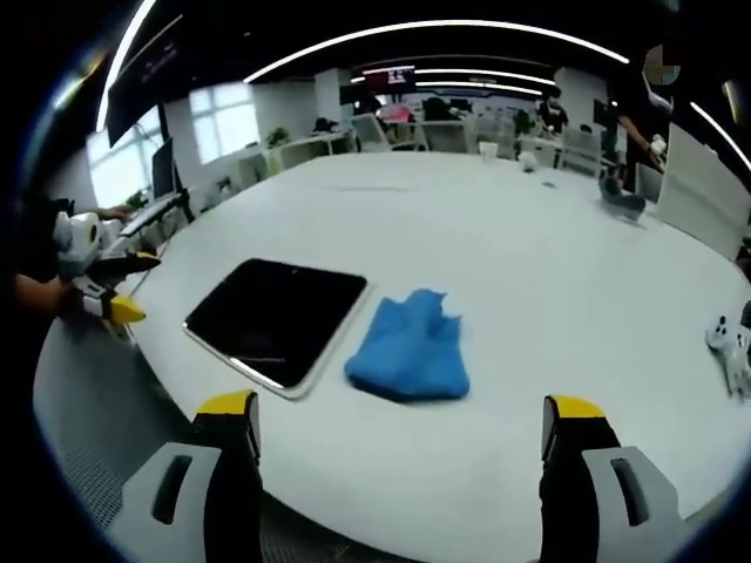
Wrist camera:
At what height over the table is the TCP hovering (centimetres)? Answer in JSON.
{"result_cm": 5.6}
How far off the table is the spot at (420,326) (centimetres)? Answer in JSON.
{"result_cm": 2.1}
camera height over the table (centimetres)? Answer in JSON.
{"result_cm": 18.0}
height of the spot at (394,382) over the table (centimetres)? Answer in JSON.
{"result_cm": 1.7}
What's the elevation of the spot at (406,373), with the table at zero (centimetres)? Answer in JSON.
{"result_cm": 2.0}
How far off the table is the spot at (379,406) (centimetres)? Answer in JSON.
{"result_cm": 0.0}
